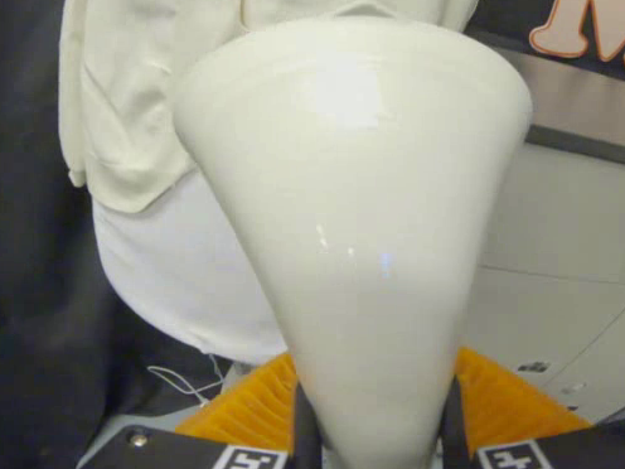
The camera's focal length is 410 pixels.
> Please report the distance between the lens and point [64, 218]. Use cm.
approximately 63.6 cm
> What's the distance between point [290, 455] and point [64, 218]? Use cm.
approximately 71.2 cm
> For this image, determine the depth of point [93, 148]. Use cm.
approximately 35.3 cm
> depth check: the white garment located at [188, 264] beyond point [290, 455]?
yes
